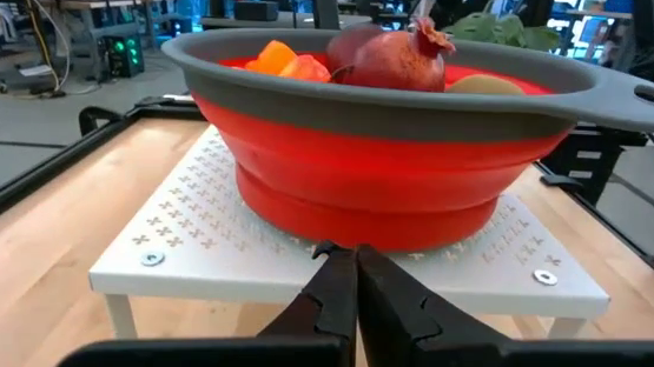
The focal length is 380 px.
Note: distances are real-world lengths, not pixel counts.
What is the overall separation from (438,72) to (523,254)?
97 mm

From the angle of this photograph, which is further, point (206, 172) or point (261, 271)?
point (206, 172)

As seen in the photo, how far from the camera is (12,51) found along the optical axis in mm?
4295

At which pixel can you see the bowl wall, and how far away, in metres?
[372, 162], 0.127 metres

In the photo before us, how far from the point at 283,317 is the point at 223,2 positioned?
54.35 inches

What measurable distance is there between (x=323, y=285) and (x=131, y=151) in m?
0.622

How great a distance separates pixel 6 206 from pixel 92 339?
0.848 ft

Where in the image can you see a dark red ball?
(390, 57)

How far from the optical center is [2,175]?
235.0 centimetres

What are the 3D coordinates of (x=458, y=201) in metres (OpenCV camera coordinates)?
(0.051, 0.007, 0.150)

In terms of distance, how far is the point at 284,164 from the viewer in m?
0.140

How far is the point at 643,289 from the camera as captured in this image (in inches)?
15.01

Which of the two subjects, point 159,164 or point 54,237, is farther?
point 159,164

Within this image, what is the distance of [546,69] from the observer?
0.662 ft

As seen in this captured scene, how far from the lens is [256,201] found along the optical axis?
0.177 meters

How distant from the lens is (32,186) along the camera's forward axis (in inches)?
18.63

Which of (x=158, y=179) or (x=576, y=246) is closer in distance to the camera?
(x=576, y=246)

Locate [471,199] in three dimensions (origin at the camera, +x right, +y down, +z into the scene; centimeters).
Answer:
(5.7, 0.6, 15.1)

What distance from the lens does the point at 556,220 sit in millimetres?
491
